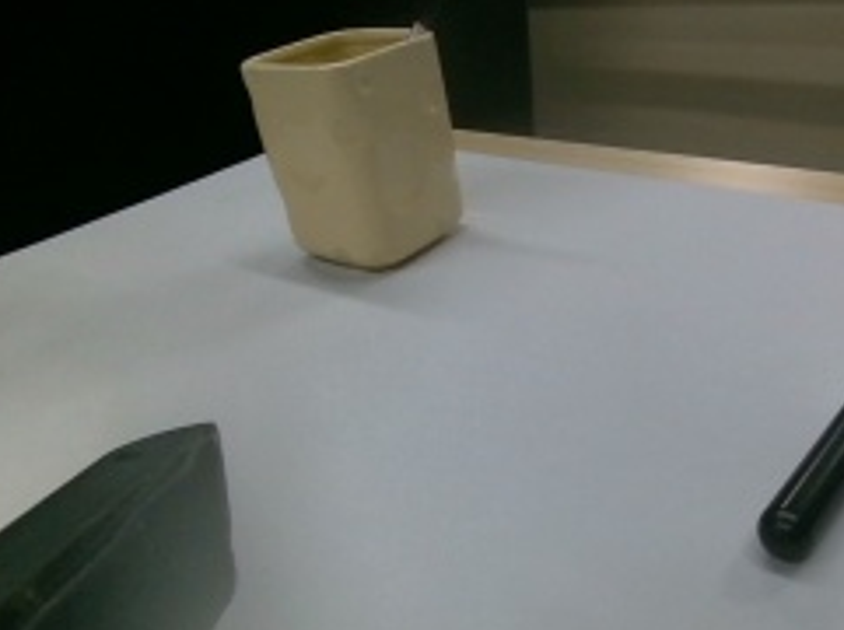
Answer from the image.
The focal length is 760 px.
Q: The cup at (x=344, y=89): how wide?
A) 0.05 metres
B) 0.10 metres
A: B
